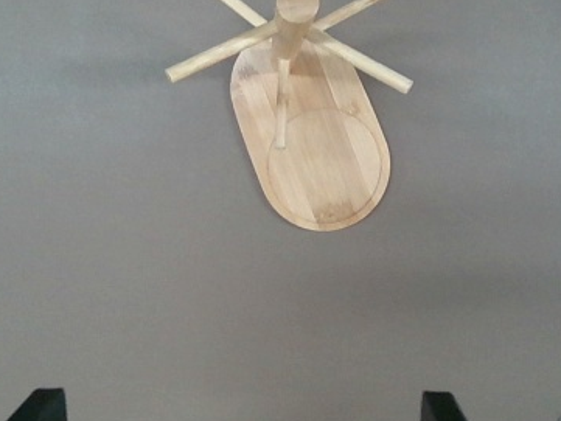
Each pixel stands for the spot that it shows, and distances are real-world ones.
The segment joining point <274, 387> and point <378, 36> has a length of 39.5 cm.
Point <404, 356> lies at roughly 67.0 cm from the camera.
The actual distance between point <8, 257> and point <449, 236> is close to 47.3 cm.
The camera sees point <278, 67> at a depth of 60.2 cm.
